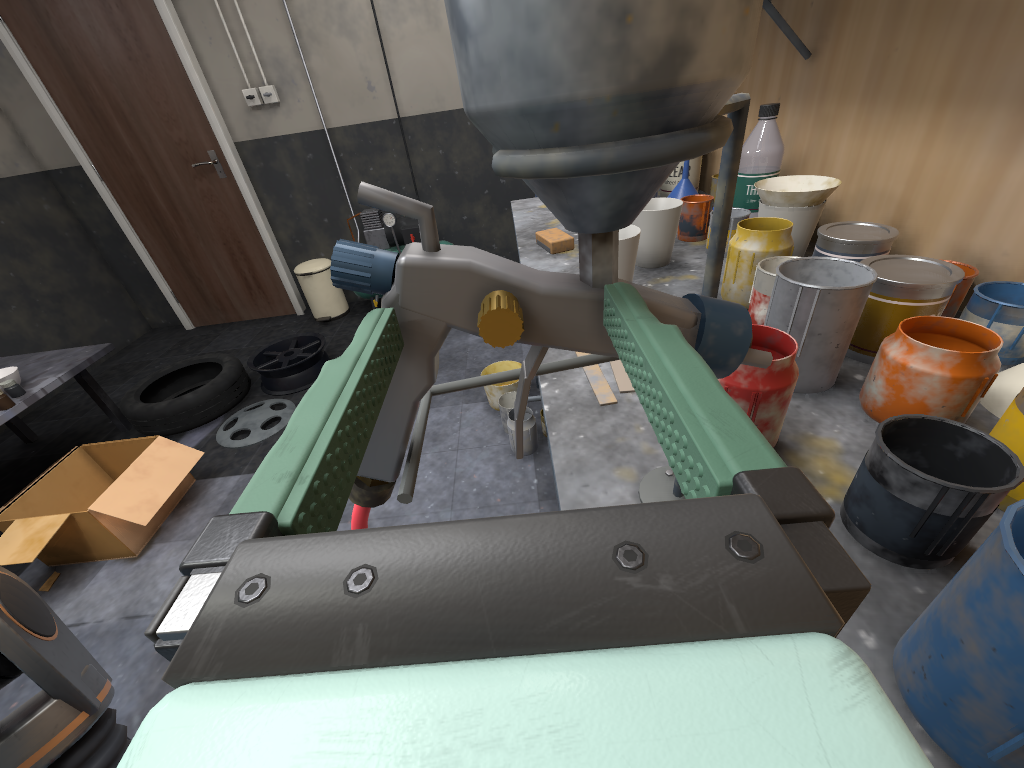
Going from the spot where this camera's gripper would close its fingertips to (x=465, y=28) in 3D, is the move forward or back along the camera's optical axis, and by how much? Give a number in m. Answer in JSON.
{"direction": "back", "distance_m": 0.054}

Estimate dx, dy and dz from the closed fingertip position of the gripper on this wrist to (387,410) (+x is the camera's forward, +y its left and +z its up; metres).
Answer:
(0.033, 0.055, -0.040)

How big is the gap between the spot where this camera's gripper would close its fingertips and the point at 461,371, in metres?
2.011

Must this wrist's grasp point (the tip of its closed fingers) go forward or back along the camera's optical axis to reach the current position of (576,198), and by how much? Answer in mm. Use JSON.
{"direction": "back", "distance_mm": 28}

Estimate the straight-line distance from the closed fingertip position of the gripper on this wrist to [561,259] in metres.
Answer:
0.836

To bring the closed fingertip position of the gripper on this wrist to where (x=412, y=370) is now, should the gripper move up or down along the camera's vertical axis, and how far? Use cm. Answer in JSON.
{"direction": "down", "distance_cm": 2.1}

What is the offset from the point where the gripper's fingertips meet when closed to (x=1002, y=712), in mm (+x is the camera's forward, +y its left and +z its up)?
(30, -235, -182)

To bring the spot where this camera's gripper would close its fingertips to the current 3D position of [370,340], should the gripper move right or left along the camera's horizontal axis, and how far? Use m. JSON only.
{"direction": "left", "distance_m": 0.043}

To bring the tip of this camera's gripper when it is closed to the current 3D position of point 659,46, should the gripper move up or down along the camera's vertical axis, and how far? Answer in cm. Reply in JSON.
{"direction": "up", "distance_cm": 5.2}

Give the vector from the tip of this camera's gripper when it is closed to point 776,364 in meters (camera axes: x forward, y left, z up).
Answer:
(0.186, -0.227, -0.011)

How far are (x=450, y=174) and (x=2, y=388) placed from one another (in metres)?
2.321

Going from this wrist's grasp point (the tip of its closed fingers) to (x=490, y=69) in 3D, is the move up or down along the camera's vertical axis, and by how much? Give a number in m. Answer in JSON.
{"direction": "up", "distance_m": 0.057}

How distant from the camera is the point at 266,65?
2342 mm

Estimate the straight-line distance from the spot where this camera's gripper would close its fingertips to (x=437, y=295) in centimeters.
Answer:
2.6

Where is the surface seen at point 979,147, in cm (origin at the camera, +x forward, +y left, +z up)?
(53.9, -60.2, 30.5)

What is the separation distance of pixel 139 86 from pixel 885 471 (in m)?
3.482

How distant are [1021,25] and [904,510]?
621 millimetres

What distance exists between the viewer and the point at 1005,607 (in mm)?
187

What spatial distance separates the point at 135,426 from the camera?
1.979 m

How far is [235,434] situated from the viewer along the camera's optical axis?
195.3cm
